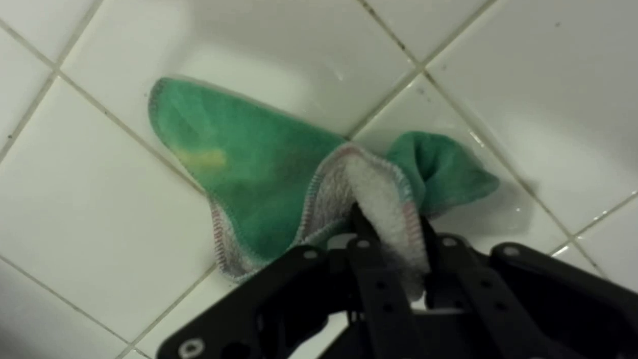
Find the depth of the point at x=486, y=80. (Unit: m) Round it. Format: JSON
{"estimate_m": 0.15}
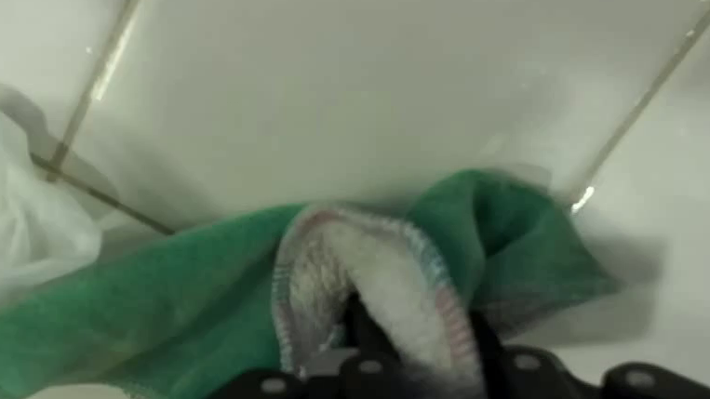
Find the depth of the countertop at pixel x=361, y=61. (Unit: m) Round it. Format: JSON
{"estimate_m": 0.16}
